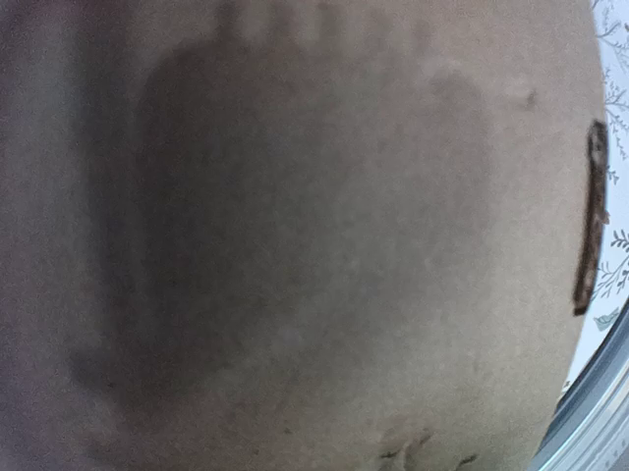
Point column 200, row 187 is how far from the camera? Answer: Somewhere near 0.099 m.
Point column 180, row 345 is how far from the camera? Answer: Somewhere near 0.101 m.
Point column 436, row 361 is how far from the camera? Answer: Somewhere near 0.118 m.
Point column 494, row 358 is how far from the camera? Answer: Somewhere near 0.123 m.
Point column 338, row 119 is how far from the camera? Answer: Somewhere near 0.104 m.
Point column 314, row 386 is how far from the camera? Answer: Somewhere near 0.107 m.
